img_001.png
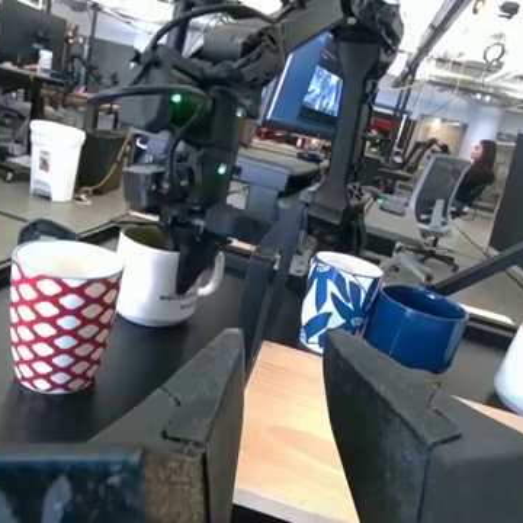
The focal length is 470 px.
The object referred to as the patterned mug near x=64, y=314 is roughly 131 mm long.
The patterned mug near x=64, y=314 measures 79 mm across.
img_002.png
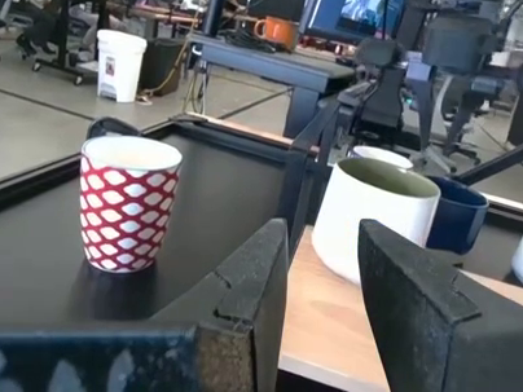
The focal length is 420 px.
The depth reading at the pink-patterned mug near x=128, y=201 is 352 mm.
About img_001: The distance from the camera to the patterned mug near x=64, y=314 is 353 mm.
